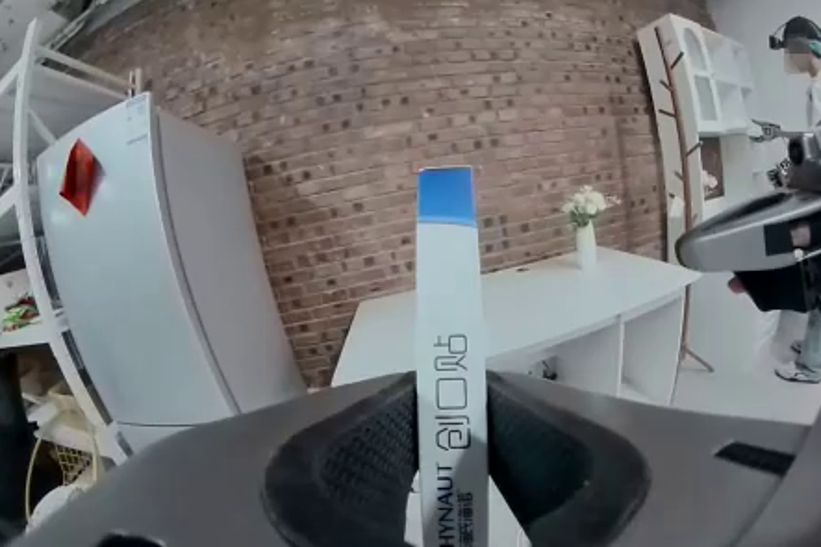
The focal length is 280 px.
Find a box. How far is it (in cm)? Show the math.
Position in the image: (451, 375)
Edges: (415, 366), (486, 364)
Size in the image = sqrt((486 - 415)**2 + (366 - 364)**2) = 71 px
Real size ~ 2.5 cm
Distance = focal length * real size / size in the image = 280 * 2.5 / 71 = 9.9 cm
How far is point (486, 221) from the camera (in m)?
1.28
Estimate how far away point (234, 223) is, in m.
0.84
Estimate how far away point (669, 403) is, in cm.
95.5
